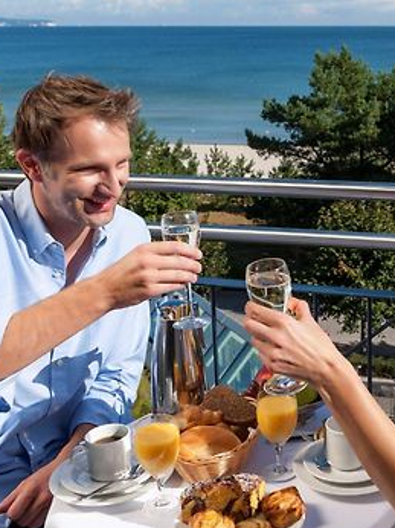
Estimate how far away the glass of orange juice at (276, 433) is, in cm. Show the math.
Edge pixels: (276, 395), (276, 482)
Actual span ≈ 17.6 cm
Apparent span = 482 - 395 = 87 px
Focal length ≈ 750 px
Depth = focal length * actual span / apparent span = 750 * 17.6 / 87 = 151.7 cm
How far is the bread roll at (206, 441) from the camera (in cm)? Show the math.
Edge pixels: (179, 450), (241, 441)
Actual span ≈ 12.8 cm
Apparent span = sqrt((241 - 179)^2 + (450 - 441)^2) = 63 px
Depth = focal length * actual span / apparent span = 750 * 12.8 / 63 = 152.4 cm
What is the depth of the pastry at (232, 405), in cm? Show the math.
Edge pixels: (204, 395), (256, 424)
Actual span ≈ 12.9 cm
Apparent span = sqrt((256 - 204)^2 + (424 - 395)^2) = 60 px
Depth = focal length * actual span / apparent span = 750 * 12.9 / 60 = 161.2 cm
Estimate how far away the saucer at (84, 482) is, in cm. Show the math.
Edge pixels: (65, 463), (146, 483)
Actual span ≈ 16.8 cm
Apparent span = sqrt((146 - 65)^2 + (483 - 463)^2) = 83 px
Depth = focal length * actual span / apparent span = 750 * 16.8 / 83 = 151.8 cm
